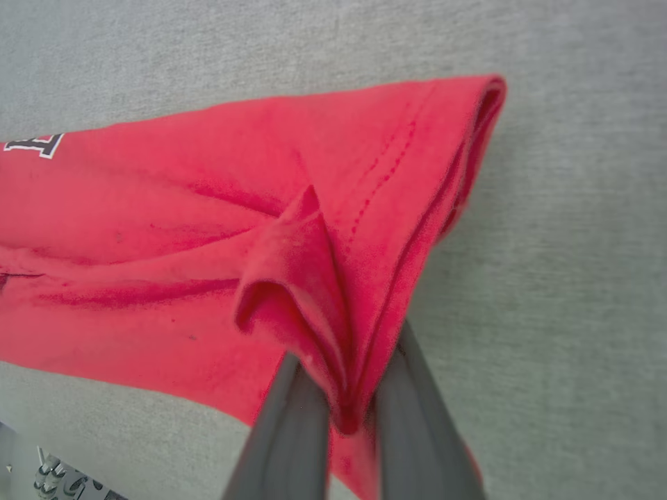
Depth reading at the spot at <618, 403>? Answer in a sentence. Seen from the camera, the spot at <618, 403> lies at a depth of 0.098 meters.
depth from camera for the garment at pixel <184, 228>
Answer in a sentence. The distance from the camera to the garment at pixel <184, 228> is 0.159 meters.
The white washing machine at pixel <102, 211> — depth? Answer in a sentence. I can't find the white washing machine in this picture.
